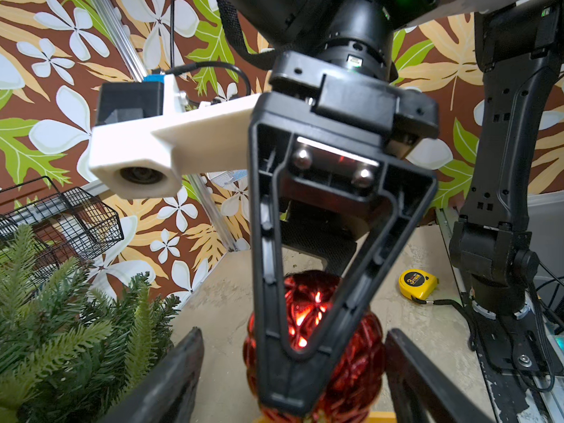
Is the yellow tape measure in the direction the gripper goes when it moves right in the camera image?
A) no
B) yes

B

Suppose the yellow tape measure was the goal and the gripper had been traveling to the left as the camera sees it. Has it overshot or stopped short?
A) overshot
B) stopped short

A

